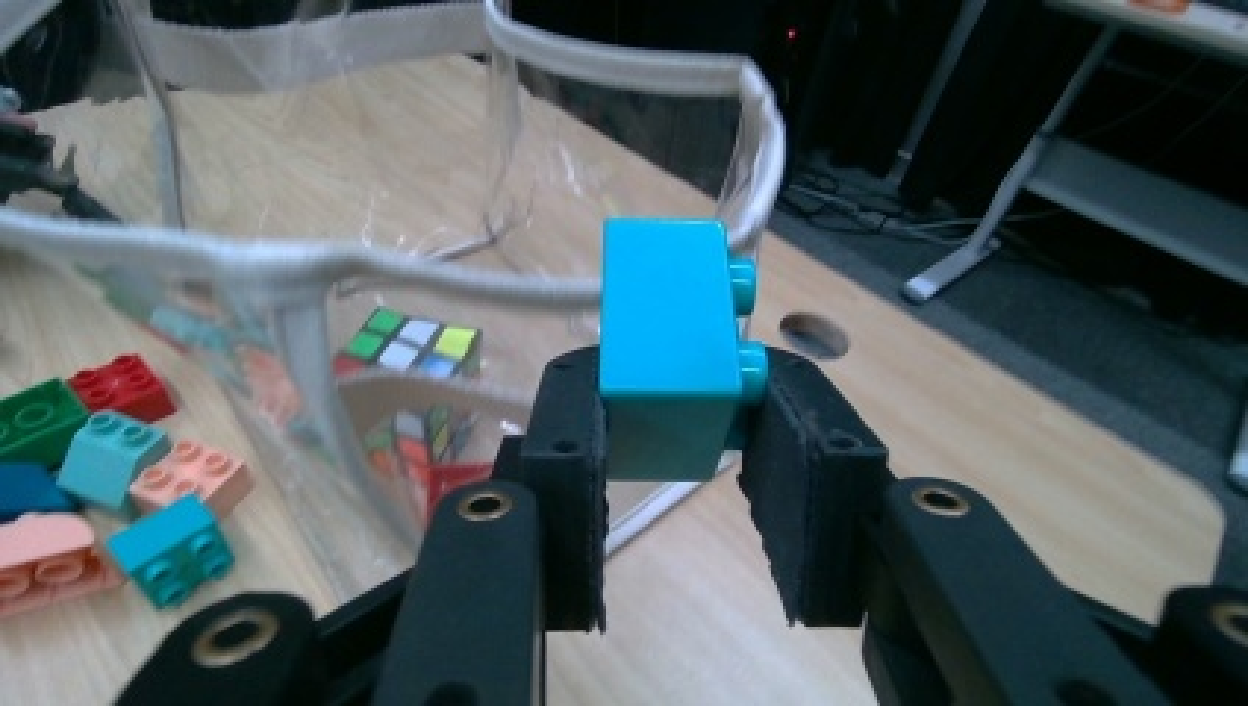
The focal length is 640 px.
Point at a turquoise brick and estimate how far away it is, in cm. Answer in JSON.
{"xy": [172, 551], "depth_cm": 24.2}
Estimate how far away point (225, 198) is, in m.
0.46
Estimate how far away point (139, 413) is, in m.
0.31
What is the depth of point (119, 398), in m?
0.30
